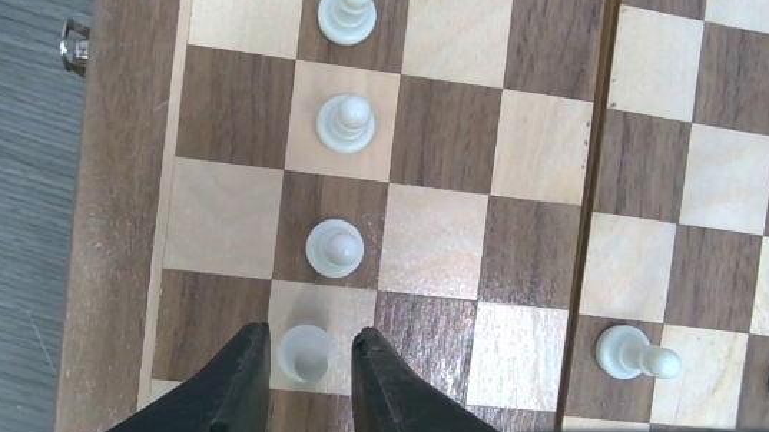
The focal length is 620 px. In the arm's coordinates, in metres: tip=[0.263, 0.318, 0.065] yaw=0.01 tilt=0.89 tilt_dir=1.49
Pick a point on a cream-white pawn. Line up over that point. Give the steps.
Cream-white pawn: at (627, 356)
Spot straight below the gripper: (299, 331)
Error right in the image: about 0.094 m
Error up in the image: about -0.008 m
Image right, in the arm's axes = (cos(yaw), sin(yaw)) = (cos(0.01), sin(0.01)) = (1.000, 0.010)
Image up, in the arm's axes = (-sin(yaw), cos(yaw)) = (-0.010, 1.000)
Move = error right * image right + error up * image up = 0.094 * (1.000, 0.010) + (-0.008) * (-0.010, 1.000) = (0.094, -0.007) m
New position = tip + move = (0.263, 0.318) + (0.094, -0.007) = (0.357, 0.311) m
Length of the move = sqrt(0.094^2 + (-0.007)^2) = 0.094 m
Lined up to begin with (within 0.02 m)? 0.094 >= 0.02, so no
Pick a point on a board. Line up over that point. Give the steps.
Board: at (729, 22)
Spot straight below the gripper: (299, 331)
Error right in the image: about 0.131 m
Error up in the image: about 0.092 m
Image right, in the arm's axes = (cos(yaw), sin(yaw)) = (cos(0.01), sin(0.01)) = (1.000, 0.010)
Image up, in the arm's axes = (-sin(yaw), cos(yaw)) = (-0.010, 1.000)
Move = error right * image right + error up * image up = 0.131 * (1.000, 0.010) + 0.092 * (-0.010, 1.000) = (0.130, 0.093) m
New position = tip + move = (0.263, 0.318) + (0.130, 0.093) = (0.393, 0.411) m
Length of the move = sqrt(0.130^2 + 0.093^2) = 0.160 m
Lined up to begin with (within 0.02 m)? 0.160 >= 0.02, so no
